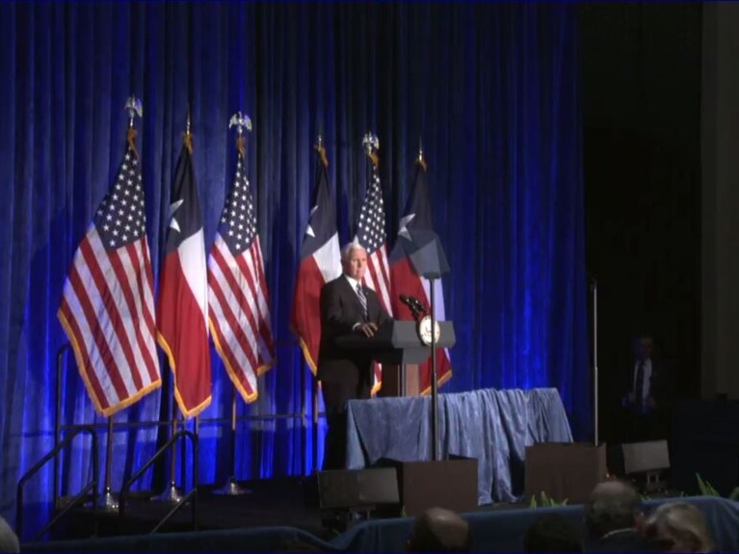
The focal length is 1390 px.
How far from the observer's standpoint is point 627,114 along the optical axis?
1379 cm

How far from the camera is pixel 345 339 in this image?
31.2 feet

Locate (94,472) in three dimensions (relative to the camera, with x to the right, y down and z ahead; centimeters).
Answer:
(-176, 126, 894)

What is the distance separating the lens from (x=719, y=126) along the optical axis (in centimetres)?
1353

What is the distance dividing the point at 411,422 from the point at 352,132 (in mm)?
3505

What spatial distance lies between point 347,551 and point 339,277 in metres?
4.88

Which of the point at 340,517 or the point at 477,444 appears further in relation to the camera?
the point at 477,444

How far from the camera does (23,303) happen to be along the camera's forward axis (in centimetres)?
962

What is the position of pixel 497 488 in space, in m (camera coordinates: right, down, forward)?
(0.92, 1.51, 9.89)

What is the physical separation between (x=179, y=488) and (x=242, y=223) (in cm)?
201

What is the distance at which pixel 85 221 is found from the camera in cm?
998

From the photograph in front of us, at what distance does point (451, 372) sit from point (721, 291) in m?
3.18

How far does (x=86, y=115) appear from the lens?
10.0m

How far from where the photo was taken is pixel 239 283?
10351 millimetres

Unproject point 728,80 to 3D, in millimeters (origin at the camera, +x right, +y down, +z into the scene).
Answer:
(3540, -1937, 13585)

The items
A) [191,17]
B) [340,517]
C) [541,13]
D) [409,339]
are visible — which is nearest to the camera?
[340,517]

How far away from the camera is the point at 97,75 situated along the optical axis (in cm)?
1017

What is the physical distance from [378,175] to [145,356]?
3.04 meters

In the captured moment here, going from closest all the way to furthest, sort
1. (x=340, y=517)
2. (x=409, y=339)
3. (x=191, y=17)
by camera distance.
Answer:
(x=340, y=517)
(x=409, y=339)
(x=191, y=17)

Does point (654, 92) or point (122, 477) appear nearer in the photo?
point (122, 477)

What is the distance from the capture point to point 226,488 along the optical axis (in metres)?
10.2

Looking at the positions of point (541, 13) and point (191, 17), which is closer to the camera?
point (191, 17)

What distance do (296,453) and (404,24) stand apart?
3.98m
